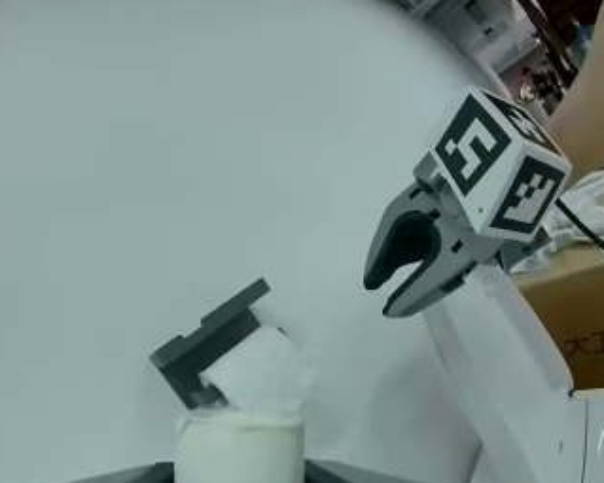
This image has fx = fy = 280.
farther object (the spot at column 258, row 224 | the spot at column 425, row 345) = the spot at column 425, row 345
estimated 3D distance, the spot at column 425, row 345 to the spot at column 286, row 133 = 590mm
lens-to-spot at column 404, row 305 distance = 254mm
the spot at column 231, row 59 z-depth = 719mm
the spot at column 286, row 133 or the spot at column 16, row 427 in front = the spot at column 16, row 427
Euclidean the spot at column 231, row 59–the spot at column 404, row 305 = 755mm
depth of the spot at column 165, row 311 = 370mm
